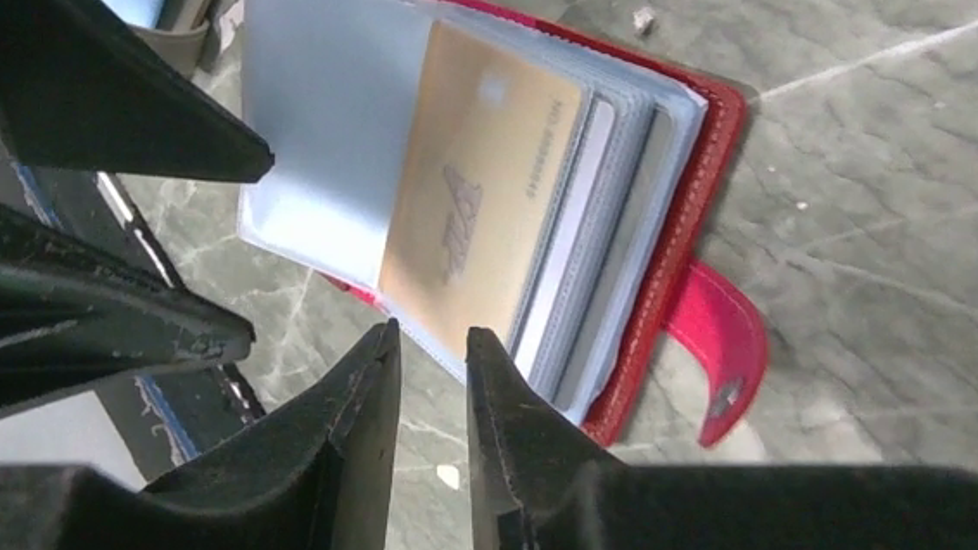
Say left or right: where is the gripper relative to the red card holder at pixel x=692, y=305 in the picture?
Left.
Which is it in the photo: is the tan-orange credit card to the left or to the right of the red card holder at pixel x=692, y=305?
Left.
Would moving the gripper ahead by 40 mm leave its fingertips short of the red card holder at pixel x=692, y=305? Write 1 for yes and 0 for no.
0
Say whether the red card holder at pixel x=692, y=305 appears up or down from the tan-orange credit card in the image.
Down.
